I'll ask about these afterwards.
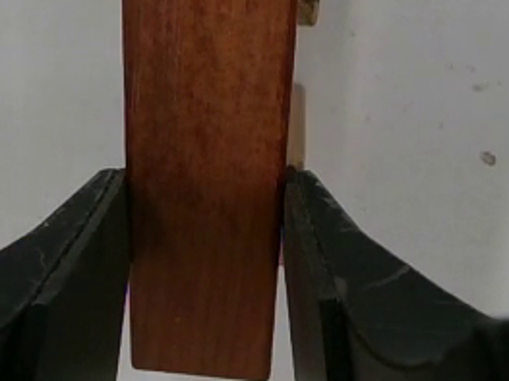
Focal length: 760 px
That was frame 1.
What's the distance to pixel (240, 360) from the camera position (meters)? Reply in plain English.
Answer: Around 0.156 m.
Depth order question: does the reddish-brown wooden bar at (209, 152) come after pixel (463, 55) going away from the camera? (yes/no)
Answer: No
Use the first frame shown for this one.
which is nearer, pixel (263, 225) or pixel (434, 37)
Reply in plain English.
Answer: Pixel (263, 225) is in front.
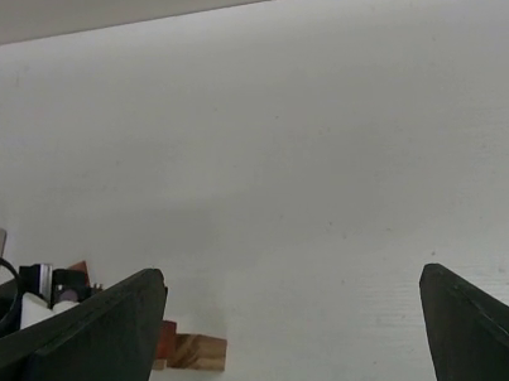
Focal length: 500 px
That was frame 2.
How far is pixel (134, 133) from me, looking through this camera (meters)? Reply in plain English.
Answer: 0.605 m from the camera.
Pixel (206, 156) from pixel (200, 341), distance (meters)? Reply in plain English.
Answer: Somewhere around 0.214 m.
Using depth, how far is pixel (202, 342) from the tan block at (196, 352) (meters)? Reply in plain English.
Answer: They're about 0.011 m apart.
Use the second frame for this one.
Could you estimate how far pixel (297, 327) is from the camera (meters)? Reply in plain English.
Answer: Around 0.459 m.
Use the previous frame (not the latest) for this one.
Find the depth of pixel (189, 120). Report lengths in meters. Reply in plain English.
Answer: The depth is 0.130 m.
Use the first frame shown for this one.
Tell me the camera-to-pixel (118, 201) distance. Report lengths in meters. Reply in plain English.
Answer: The depth is 0.131 m.
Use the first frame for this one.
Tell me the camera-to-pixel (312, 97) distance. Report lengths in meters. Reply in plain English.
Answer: Estimated at 0.238 m.
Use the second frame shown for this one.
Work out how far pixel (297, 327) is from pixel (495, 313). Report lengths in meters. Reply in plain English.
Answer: It comes to 0.377 m.
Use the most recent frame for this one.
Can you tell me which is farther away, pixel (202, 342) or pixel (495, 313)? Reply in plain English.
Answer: Pixel (202, 342) is farther.
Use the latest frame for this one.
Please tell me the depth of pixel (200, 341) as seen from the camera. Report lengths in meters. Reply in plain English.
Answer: 0.423 m or so.
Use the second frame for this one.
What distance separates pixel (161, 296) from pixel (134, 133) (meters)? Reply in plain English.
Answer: They're about 0.476 m apart.
